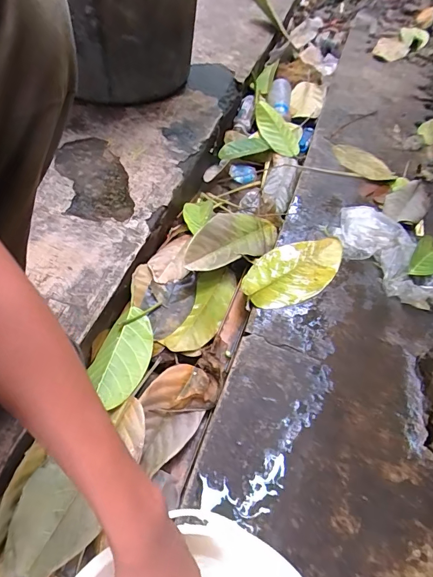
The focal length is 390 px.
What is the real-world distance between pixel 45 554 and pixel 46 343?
1.003ft

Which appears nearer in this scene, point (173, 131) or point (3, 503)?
point (3, 503)

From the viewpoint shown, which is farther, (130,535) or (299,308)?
(299,308)

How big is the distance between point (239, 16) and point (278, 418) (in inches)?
49.60

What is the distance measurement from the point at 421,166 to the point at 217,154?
439mm

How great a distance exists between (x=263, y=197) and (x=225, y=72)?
0.394 meters

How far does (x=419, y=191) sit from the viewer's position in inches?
30.89

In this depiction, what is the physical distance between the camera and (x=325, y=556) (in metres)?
0.403

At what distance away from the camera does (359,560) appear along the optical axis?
0.402m

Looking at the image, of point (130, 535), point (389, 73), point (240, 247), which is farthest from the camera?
point (389, 73)

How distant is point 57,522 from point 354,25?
5.223 ft

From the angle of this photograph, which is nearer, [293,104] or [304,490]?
[304,490]

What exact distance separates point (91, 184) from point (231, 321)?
1.247 ft

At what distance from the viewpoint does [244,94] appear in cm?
102.2

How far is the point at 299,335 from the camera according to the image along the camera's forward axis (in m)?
0.581

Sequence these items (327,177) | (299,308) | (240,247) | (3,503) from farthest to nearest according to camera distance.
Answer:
(327,177)
(240,247)
(299,308)
(3,503)

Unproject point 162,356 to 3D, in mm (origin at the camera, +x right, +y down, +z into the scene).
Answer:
(-82, 104, 587)

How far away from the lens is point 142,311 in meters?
0.626

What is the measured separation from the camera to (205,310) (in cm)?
64.6

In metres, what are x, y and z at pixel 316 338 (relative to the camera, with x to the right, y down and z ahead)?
(0.148, 0.074, 0.579)

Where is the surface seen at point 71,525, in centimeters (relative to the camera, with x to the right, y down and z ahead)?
(-16.5, 27.0, 42.4)

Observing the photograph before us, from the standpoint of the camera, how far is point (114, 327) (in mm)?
605

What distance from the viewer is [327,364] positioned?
0.559 m
